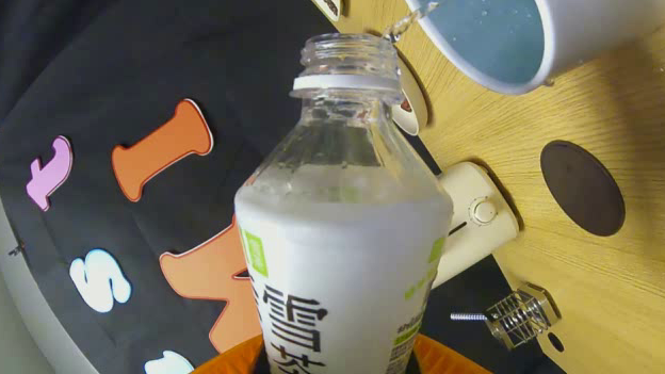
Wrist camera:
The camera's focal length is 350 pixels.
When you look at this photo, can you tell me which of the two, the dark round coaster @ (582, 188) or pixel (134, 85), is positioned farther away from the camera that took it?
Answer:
pixel (134, 85)
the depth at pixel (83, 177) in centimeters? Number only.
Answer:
80.6
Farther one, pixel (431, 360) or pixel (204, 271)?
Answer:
pixel (204, 271)
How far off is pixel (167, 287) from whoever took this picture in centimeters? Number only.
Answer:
76.0
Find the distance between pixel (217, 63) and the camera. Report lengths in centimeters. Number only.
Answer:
74.2
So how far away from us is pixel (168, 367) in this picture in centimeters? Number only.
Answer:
77.8
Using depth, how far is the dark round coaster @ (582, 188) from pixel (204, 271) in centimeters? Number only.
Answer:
73.2
